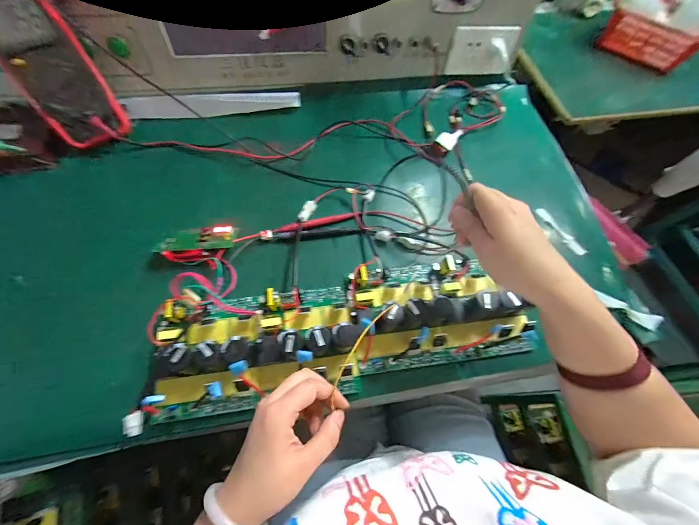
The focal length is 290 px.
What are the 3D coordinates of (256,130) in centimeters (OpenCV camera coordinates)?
(-18.1, -25.8, 57.5)

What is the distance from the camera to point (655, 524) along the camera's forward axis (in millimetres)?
214

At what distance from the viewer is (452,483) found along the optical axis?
9.73 inches

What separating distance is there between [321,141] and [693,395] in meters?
1.026

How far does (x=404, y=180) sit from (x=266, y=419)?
428mm

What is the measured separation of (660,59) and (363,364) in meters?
0.873

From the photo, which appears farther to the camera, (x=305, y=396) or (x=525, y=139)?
(x=525, y=139)

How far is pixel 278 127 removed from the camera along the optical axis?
578 mm

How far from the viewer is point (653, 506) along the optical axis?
21.9 cm

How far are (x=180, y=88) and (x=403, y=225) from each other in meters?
0.449

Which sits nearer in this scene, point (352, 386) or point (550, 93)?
point (352, 386)

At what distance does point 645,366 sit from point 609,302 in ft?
0.714

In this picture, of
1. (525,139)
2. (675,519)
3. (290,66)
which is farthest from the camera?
(525,139)

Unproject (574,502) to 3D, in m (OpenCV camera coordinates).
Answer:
(0.172, 0.183, 0.225)

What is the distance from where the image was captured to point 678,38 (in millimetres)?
600

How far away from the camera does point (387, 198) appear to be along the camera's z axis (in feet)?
1.653

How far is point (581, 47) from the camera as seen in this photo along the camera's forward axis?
74.9 centimetres

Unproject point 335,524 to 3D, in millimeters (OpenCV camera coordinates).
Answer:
(-11, 205, 231)

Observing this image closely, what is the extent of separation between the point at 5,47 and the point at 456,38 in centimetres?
65.9

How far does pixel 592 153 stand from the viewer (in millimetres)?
1111

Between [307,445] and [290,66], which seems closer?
[307,445]

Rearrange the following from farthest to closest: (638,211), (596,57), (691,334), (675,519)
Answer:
(691,334) → (638,211) → (596,57) → (675,519)

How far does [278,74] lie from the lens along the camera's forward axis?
20.67 inches
